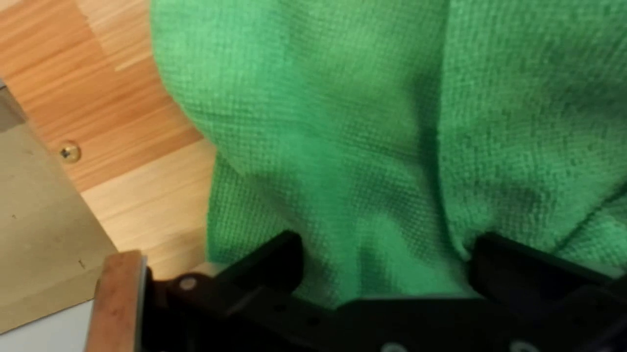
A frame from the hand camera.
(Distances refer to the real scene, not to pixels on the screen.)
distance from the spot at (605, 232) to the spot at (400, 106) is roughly 8 cm
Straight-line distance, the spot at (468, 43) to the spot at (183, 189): 10 cm.
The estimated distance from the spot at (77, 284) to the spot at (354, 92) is 27 cm.
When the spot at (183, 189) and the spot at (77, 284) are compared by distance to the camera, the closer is the spot at (183, 189).
